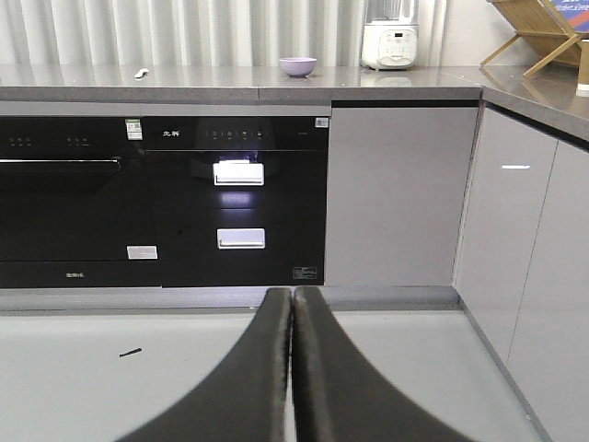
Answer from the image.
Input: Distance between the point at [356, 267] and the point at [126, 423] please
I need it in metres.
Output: 0.863 m
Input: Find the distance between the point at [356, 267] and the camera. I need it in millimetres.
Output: 1639 mm
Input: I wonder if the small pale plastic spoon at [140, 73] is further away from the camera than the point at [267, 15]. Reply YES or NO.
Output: NO
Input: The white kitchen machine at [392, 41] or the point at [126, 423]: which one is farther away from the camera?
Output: the white kitchen machine at [392, 41]
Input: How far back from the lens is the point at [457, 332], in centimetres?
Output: 158.6 cm
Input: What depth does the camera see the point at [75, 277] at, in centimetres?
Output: 161.9 cm
